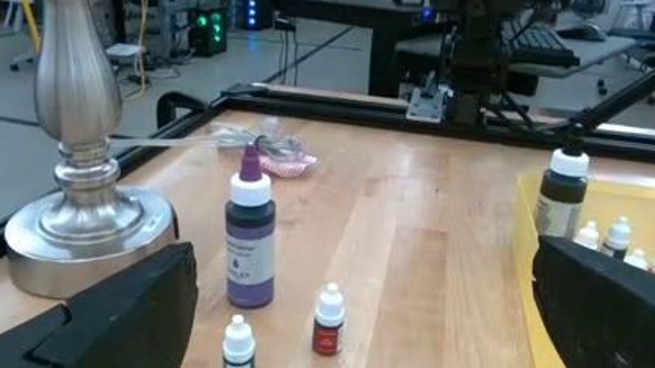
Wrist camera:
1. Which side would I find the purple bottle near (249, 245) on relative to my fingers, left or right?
Confirmed: left.
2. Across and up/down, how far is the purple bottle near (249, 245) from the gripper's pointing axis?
Go 5.4cm left and 11.1cm down.
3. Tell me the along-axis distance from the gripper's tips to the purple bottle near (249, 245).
Something like 20.3cm.
